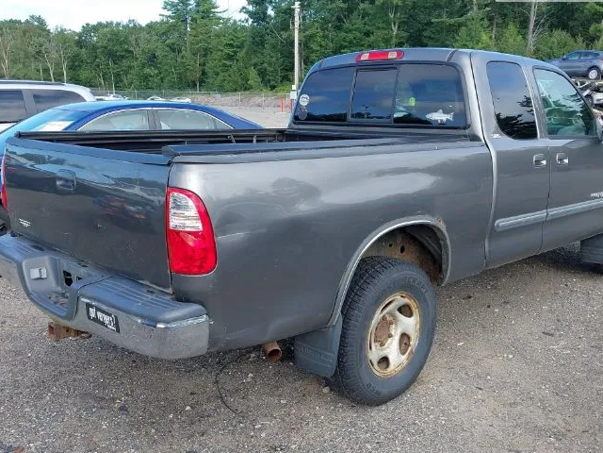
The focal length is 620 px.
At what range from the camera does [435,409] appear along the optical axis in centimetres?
348

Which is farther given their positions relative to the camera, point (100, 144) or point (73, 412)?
point (100, 144)

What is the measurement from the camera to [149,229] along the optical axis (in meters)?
2.69

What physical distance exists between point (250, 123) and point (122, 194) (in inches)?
198

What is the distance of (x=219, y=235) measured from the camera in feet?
8.48

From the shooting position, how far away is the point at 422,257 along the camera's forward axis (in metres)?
3.95

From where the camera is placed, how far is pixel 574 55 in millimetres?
32016

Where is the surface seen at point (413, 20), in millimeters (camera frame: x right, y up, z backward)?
(12056, 22152, -67874)

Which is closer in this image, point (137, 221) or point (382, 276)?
point (137, 221)

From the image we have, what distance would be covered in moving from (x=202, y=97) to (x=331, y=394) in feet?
212

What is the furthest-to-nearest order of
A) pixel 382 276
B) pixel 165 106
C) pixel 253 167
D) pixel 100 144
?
pixel 165 106 → pixel 100 144 → pixel 382 276 → pixel 253 167

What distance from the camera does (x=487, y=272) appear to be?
5976mm

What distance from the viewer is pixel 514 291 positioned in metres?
5.48

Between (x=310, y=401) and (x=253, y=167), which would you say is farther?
(x=310, y=401)

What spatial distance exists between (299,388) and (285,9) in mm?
74600

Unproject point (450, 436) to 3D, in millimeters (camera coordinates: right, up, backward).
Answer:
(780, -1094, -3193)

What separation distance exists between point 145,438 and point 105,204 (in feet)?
4.05

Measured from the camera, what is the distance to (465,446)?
3.10 metres

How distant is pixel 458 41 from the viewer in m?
58.4

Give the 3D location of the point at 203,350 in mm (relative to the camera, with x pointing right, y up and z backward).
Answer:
(-421, -536, -2689)

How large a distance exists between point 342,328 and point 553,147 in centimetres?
232

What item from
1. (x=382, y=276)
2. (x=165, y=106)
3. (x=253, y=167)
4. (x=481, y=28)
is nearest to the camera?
(x=253, y=167)

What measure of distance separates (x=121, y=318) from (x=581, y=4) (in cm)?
6145
